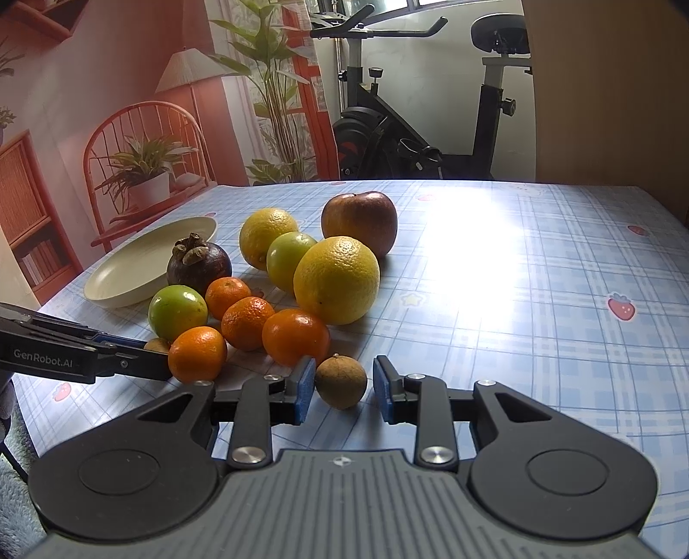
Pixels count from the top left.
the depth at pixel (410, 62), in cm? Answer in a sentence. Pixel (410, 62) is at a depth of 122.2 cm.
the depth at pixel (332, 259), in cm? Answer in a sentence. Pixel (332, 259) is at a depth of 21.0 cm.
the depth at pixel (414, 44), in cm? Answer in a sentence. Pixel (414, 44) is at a depth of 114.1 cm.
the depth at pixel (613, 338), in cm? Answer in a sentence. Pixel (613, 338) is at a depth of 15.9 cm.
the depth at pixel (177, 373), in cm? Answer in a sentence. Pixel (177, 373) is at a depth of 18.8 cm.
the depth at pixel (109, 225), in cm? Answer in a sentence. Pixel (109, 225) is at a depth of 87.3 cm.
